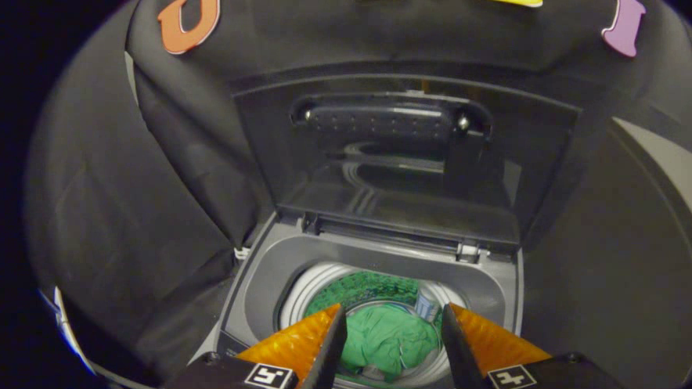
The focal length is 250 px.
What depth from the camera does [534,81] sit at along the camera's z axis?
35.7 centimetres

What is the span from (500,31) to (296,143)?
0.44 m

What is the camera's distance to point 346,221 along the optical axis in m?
0.32

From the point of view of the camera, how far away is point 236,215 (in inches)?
38.42

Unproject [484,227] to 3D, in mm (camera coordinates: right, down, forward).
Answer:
(157, 43, 257)

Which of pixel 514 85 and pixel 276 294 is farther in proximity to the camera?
pixel 514 85

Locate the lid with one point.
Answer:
[401, 167]

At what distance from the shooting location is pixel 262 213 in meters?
0.99

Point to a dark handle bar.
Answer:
[393,120]

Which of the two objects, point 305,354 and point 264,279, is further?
point 264,279

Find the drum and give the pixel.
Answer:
[307,289]

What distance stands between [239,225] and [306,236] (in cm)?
81.1

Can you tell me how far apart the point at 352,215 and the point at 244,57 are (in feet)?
1.71

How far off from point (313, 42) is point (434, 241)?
0.49 metres

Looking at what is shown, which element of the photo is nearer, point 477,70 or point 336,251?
point 336,251

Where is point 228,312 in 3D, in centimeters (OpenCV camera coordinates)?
(-15.8, 16.1, 25.6)

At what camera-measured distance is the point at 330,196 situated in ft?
1.00

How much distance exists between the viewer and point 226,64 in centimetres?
50.6

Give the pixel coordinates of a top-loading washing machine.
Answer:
(248, 300)

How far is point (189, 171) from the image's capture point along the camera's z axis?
807 mm

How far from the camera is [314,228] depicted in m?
0.33
